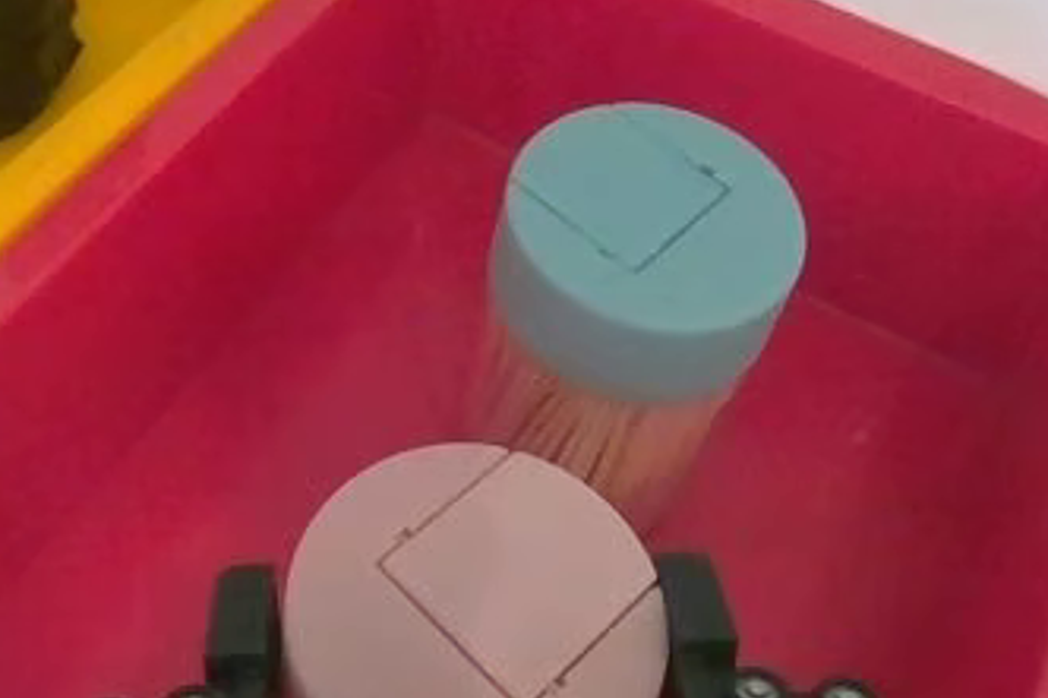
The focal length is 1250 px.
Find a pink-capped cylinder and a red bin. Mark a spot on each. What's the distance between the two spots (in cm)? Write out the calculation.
Pink-capped cylinder: at (471, 630), depth ≈ 15.4 cm
Red bin: at (976, 197), depth ≈ 25.5 cm
Gap in the image plane ≈ 12.7 cm
Depth gap = 25.5 - 15.4 = 10.1 cm
Straight-line distance = √(gap in the image plane² + depth gap²) = √(12.7² + 10.1²) = 16.2 cm
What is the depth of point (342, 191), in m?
0.294
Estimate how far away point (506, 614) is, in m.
0.155
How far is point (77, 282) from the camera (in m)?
0.211
